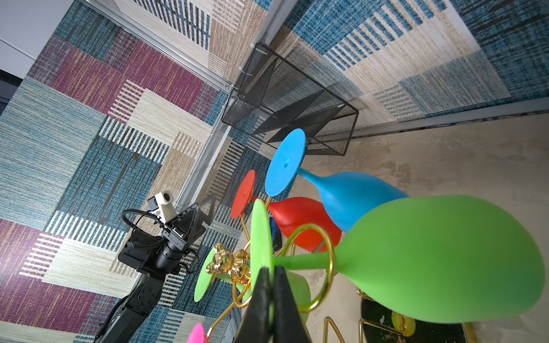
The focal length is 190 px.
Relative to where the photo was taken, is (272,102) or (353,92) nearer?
(353,92)

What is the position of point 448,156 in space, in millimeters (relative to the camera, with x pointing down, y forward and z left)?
(-22, 358, -329)

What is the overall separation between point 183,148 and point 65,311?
2.086 feet

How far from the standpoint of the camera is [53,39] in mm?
604

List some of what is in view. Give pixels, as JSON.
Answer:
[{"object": "green wine glass", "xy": [445, 258]}]

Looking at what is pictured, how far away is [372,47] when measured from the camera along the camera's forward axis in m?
0.366

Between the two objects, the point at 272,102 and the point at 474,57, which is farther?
the point at 272,102

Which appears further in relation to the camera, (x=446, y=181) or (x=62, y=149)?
(x=62, y=149)

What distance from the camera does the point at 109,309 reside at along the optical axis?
0.689 m

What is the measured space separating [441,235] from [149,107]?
841mm

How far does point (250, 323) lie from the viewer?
2.45 inches

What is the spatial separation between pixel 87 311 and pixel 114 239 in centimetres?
24.5

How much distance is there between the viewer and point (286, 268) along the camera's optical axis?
4.54 inches

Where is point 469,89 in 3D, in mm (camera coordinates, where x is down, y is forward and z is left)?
(-134, 347, -356)

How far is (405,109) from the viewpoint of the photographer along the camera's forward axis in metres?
0.460

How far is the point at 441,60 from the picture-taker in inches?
12.88

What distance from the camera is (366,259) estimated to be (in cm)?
12.0

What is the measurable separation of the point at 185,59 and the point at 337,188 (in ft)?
2.468
